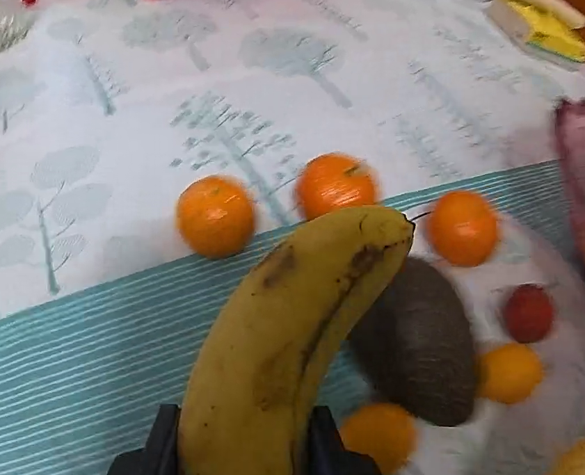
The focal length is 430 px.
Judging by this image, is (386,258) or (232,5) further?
(232,5)

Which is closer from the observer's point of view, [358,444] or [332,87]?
[358,444]

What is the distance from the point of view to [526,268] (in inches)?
10.11

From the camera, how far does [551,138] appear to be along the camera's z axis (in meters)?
0.369

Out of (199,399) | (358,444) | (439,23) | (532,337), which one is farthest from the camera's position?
(439,23)

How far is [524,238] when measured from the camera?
273 mm

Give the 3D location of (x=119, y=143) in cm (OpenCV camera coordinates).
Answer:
(-10.7, -6.3, 25.4)

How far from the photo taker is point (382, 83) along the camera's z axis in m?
0.346

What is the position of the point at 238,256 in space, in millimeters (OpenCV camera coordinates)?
(-28, 10, 219)

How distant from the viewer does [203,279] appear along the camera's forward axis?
8.18 inches

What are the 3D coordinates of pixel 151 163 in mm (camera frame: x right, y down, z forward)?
(-84, -47, 247)

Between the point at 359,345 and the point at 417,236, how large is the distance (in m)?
0.104

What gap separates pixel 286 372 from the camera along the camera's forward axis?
9.9cm

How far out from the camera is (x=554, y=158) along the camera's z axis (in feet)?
1.142

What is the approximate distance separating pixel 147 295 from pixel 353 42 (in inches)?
12.46

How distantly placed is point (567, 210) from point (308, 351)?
31.3 centimetres

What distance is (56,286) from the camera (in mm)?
190

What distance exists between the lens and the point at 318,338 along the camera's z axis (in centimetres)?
10.5

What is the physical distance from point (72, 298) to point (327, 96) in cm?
23.2

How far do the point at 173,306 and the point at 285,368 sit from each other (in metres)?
0.111

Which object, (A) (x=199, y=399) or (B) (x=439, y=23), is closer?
(A) (x=199, y=399)

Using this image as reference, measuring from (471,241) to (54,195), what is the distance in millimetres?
237

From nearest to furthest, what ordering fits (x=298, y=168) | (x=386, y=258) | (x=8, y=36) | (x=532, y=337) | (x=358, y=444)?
1. (x=386, y=258)
2. (x=358, y=444)
3. (x=532, y=337)
4. (x=298, y=168)
5. (x=8, y=36)
